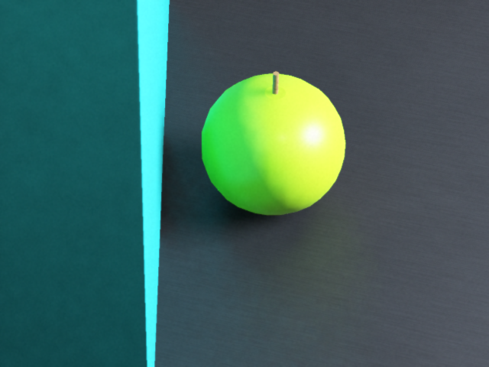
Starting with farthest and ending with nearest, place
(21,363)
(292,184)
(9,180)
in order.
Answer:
(292,184)
(21,363)
(9,180)

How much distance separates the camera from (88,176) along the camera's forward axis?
0.513 m

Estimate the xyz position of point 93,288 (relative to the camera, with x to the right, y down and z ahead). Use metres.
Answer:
(-0.050, 0.035, 0.546)

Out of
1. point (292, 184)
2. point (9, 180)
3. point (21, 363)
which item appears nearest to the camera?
point (9, 180)

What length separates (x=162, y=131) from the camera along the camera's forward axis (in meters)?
0.729

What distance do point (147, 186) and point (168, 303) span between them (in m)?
0.128

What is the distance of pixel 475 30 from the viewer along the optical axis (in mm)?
817

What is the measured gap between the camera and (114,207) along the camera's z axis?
522 millimetres

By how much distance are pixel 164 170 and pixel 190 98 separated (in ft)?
0.174

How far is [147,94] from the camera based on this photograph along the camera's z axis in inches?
21.49

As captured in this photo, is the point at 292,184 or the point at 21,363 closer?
the point at 21,363

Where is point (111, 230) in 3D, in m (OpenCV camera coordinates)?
(-0.043, 0.015, 0.528)

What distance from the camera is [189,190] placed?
2.374 ft

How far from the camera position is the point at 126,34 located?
47.7cm

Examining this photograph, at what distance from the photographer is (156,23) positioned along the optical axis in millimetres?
633

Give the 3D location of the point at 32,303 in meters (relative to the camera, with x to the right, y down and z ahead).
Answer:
(-0.071, 0.040, 0.550)

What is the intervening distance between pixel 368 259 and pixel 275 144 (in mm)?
65

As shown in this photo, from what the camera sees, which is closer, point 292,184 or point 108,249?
point 108,249

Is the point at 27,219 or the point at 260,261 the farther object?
the point at 260,261

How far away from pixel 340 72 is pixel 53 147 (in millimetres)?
306

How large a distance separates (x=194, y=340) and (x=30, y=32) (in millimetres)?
214

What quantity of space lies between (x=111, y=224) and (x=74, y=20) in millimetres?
80

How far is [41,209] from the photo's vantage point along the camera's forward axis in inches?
20.54
